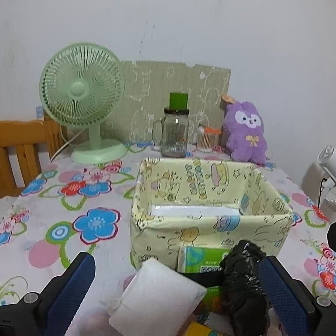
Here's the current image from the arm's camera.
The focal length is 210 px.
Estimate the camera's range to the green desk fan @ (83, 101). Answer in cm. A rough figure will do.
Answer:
approx. 44 cm
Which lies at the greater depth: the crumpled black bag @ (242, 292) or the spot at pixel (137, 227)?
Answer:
the spot at pixel (137, 227)
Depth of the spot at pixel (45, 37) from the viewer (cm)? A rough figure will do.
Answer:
approx. 53 cm
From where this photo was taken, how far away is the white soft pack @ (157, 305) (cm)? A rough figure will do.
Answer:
approx. 16 cm
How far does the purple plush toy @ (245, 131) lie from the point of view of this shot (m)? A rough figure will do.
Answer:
approx. 0.60 m
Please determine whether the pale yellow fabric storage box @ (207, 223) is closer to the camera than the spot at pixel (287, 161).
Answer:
yes
